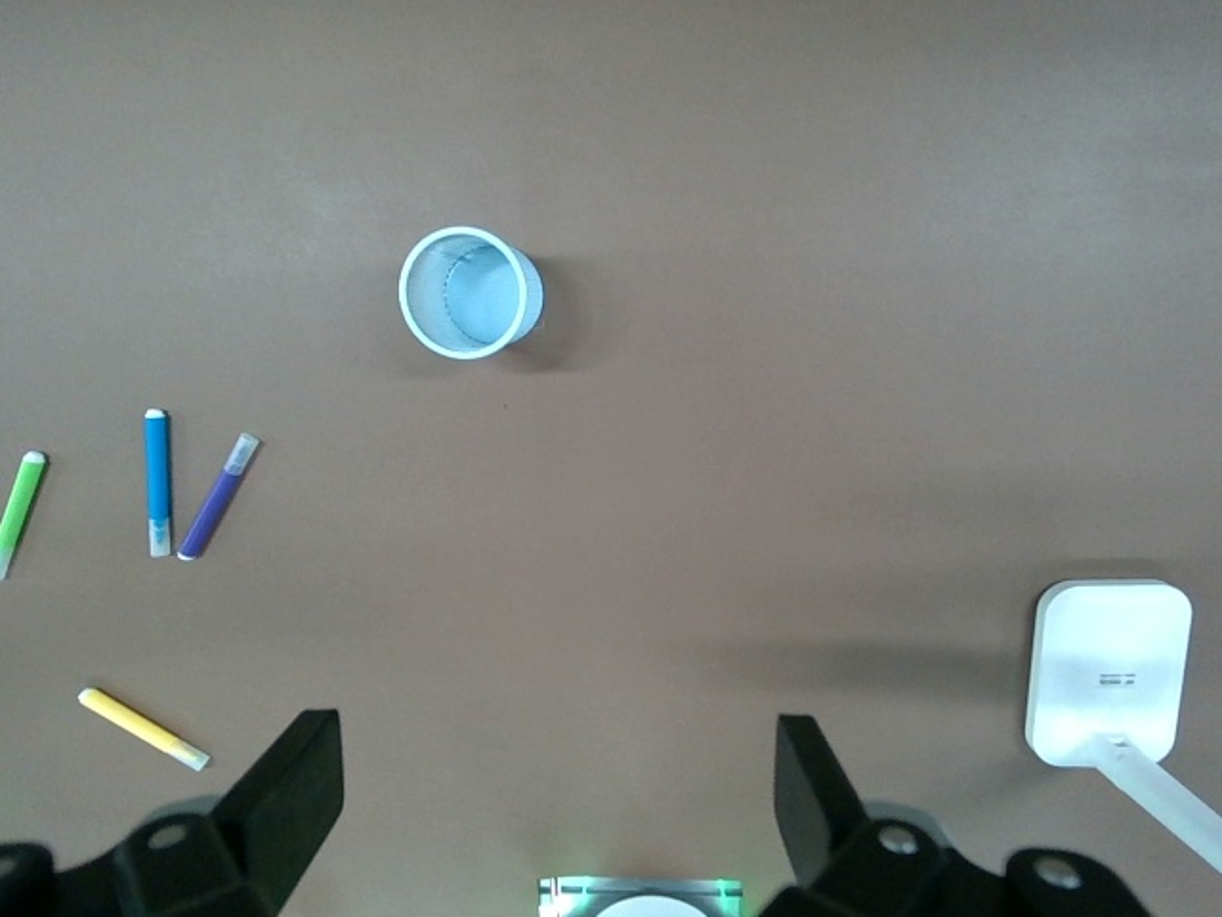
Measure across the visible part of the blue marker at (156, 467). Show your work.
Physical size ≈ 13.5 cm
Opposite edges: (155, 409), (160, 556)
Size in pixels = √((160 - 155)² + (556 - 409)²) = 147 px
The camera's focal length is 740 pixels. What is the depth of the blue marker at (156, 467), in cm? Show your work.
Distance from the camera = focal length × physical size / size in pixels = 740 × 13.5 / 147 = 68.0 cm
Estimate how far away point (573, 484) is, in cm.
63.6
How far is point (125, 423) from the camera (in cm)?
65.1
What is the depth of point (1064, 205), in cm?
56.7
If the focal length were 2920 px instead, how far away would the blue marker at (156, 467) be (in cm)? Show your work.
Distance from the camera = focal length × physical size / size in pixels = 2920 × 13.5 / 147 = 268.2 cm
